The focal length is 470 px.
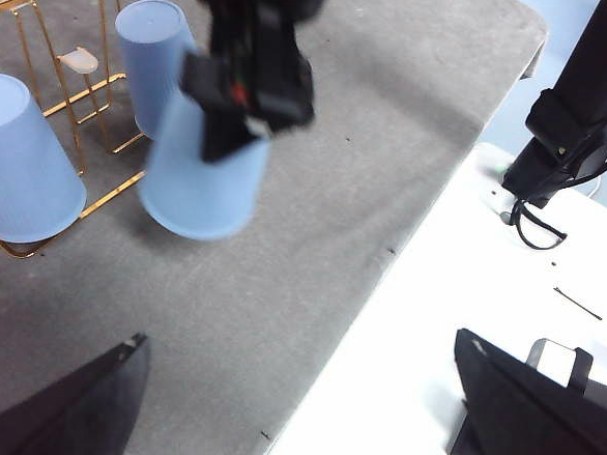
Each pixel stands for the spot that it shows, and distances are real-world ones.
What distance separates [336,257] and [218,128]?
9.45 inches

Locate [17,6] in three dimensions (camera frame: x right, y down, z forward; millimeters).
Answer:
(-214, -165, 353)

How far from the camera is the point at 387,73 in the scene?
2.178ft

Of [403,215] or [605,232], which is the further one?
[605,232]

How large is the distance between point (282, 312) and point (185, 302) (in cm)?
8.7

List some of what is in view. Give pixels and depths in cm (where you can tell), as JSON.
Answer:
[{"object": "cupholder", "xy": [90, 206]}, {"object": "held cup", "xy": [201, 180], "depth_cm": 31.0}]

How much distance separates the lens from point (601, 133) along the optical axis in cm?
46.0

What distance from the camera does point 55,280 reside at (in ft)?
1.33

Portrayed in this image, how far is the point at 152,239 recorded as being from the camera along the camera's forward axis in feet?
1.47

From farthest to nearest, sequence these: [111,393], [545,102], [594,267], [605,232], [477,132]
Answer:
[477,132] > [605,232] > [594,267] > [545,102] > [111,393]

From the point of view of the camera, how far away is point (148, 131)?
453 mm

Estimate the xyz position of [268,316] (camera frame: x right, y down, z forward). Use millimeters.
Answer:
(-31, 81, 426)

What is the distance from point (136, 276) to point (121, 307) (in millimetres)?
31

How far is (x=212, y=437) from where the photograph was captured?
362 mm

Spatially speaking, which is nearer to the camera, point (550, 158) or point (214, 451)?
point (214, 451)

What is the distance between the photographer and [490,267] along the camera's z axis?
50.1 cm

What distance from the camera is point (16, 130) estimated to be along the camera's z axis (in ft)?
1.03

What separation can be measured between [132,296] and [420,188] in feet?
1.10
